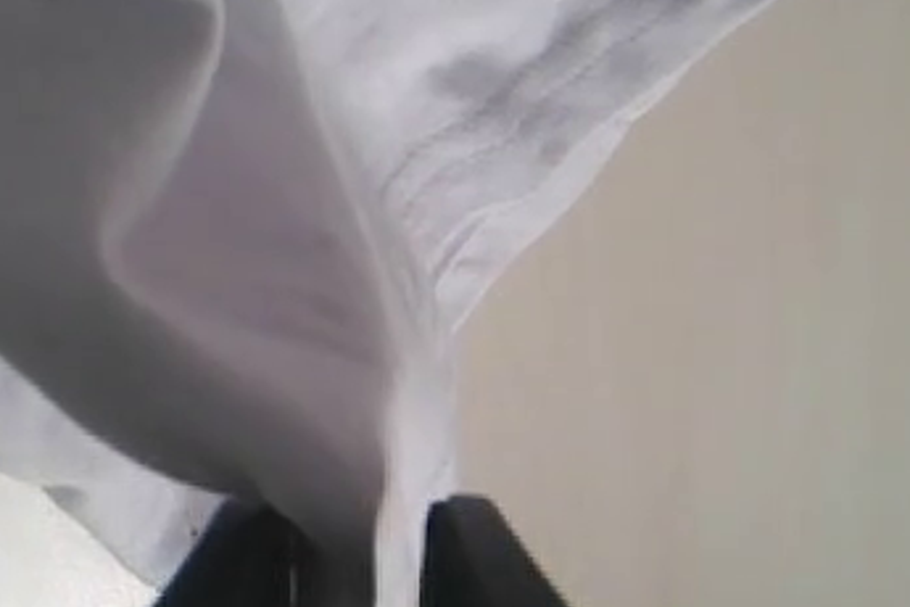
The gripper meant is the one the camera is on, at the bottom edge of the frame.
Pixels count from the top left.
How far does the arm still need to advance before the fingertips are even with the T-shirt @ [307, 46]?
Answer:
Looks like 0.094 meters.
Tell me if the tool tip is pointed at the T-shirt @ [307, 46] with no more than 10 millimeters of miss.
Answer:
Nope
